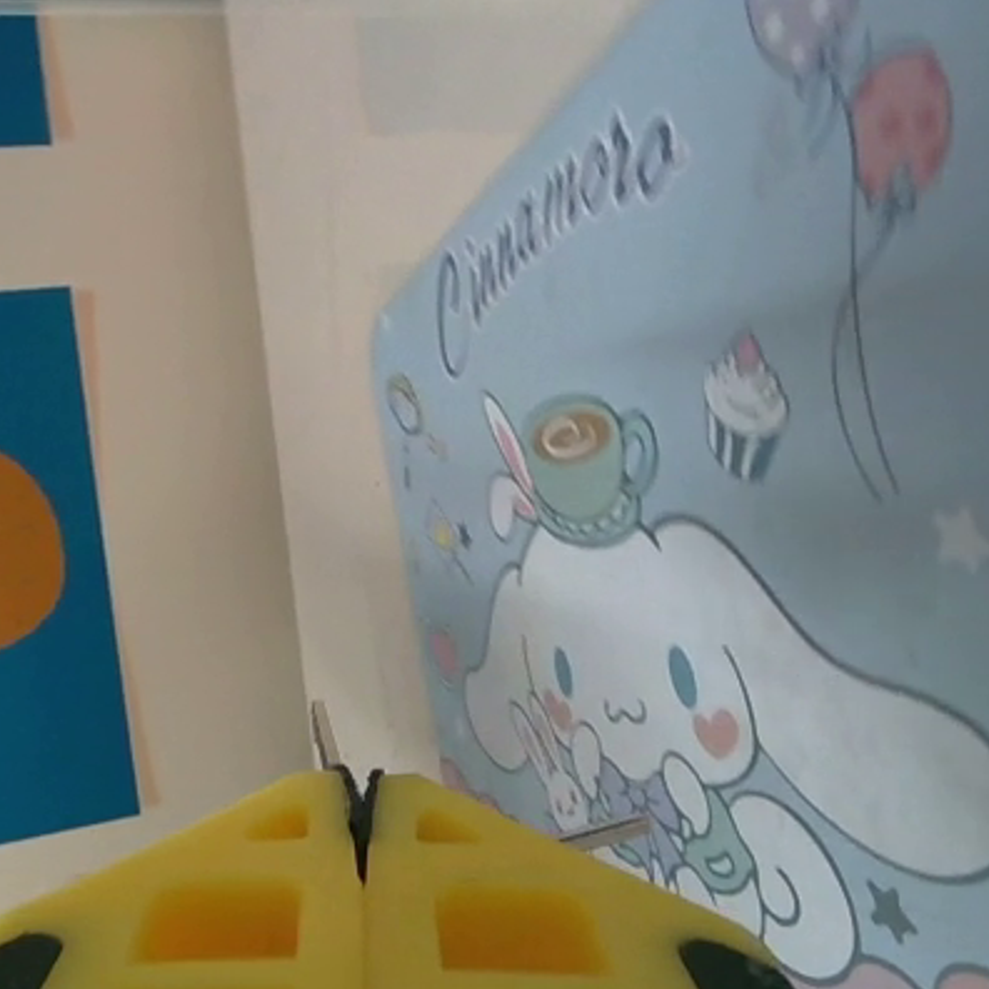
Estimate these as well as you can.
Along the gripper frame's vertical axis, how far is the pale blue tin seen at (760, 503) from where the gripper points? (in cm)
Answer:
3.2 centimeters down
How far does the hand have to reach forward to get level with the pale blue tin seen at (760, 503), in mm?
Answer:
127 millimeters
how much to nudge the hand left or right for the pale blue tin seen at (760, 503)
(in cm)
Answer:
8.9 centimeters right
